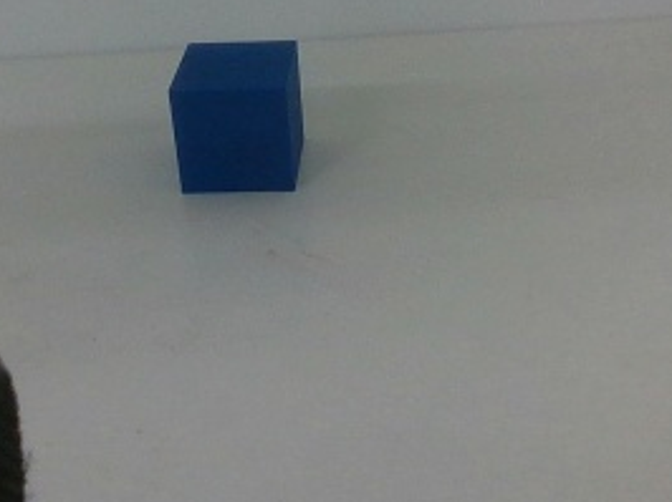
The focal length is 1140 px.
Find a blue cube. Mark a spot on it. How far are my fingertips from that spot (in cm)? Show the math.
Where the fingertips would meet: pixel (359, 439), depth ≈ 11.9 cm
Blue cube: pixel (236, 117), depth ≈ 47.5 cm
Ahead = object depth - fingertip depth = 47.5 - 11.9 = 35.6 cm
Right of the fingertips ≈ -2.9 cm
Down from the fingertips ≈ -3.8 cm
Distance = √(ahead² + right² + down²) = √(35.6² + (-2.9)² + (-3.8)²) = 35.9 cm
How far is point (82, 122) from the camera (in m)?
0.580
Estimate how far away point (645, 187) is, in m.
0.475
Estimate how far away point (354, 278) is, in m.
0.430
